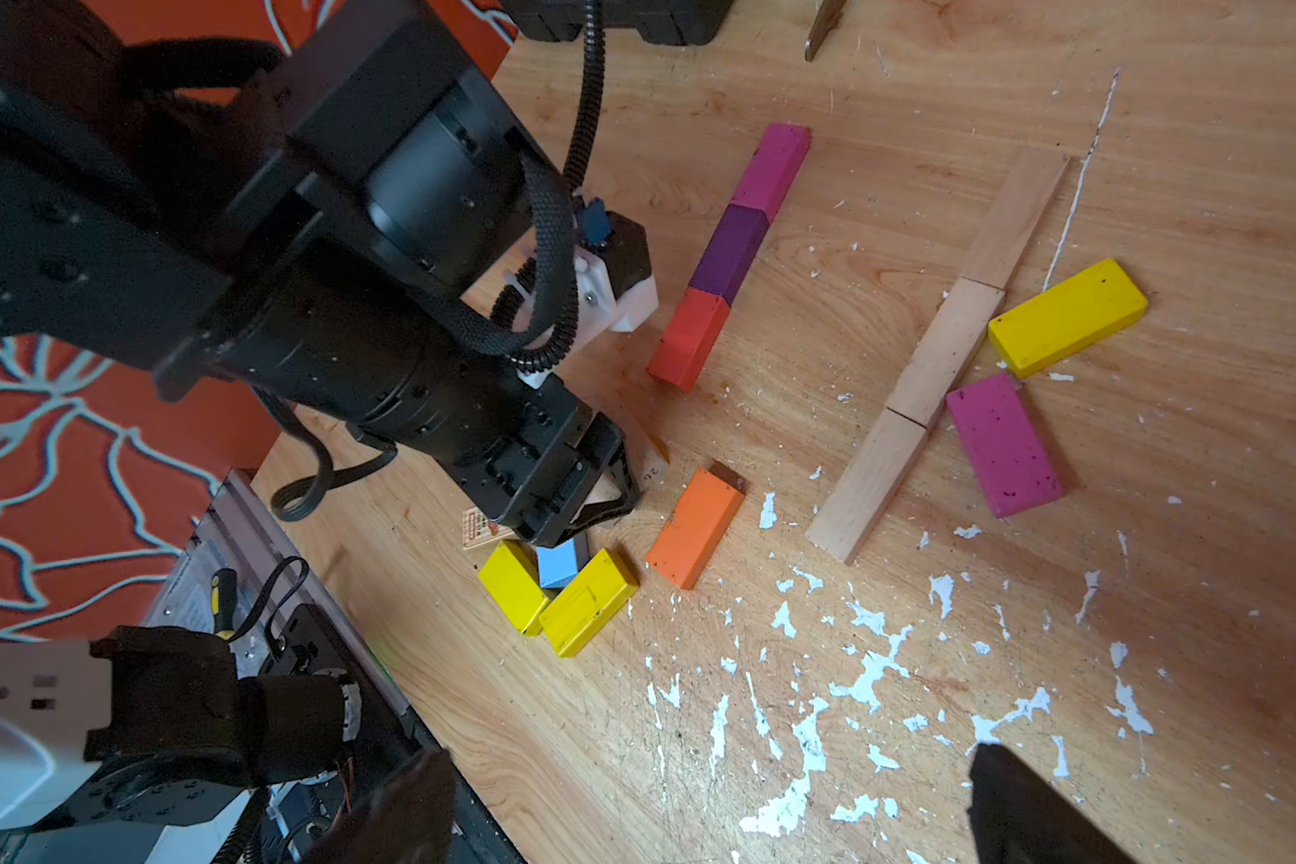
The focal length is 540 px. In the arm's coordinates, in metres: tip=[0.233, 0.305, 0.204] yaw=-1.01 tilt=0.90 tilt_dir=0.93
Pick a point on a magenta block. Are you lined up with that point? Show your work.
Magenta block: at (1003, 444)
Where the gripper would land if it went straight down: (880, 720)
Gap right in the image: about 0.070 m
Gap up in the image: about 0.115 m
Image right, in the arm's axes = (cos(yaw), sin(yaw)) = (cos(-1.01), sin(-1.01)) = (0.532, -0.847)
Image up, in the arm's axes = (-sin(yaw), cos(yaw)) = (0.847, 0.532)
Move = gap right * image right + gap up * image up = 0.070 * (0.532, -0.847) + 0.115 * (0.847, 0.532) = (0.135, 0.002) m
Goal = tip + move = (0.233, 0.305) + (0.135, 0.002) = (0.368, 0.307) m
Length of the move = sqrt(0.135^2 + 0.002^2) = 0.135 m
Lined up (within 0.02 m)? 0.135 >= 0.02, so no
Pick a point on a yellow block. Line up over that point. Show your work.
Yellow block: at (1065, 314)
Where the gripper would land if it went straight down: (880, 720)
Gap right in the image: about 0.105 m
Gap up in the image: about 0.171 m
Image right, in the arm's axes = (cos(yaw), sin(yaw)) = (cos(-1.01), sin(-1.01)) = (0.532, -0.847)
Image up, in the arm's axes = (-sin(yaw), cos(yaw)) = (0.847, 0.532)
Move = gap right * image right + gap up * image up = 0.105 * (0.532, -0.847) + 0.171 * (0.847, 0.532) = (0.201, 0.002) m
Goal = tip + move = (0.233, 0.305) + (0.201, 0.002) = (0.434, 0.307) m
Length of the move = sqrt(0.201^2 + 0.002^2) = 0.201 m
Lined up to begin with (within 0.02 m)? 0.201 >= 0.02, so no
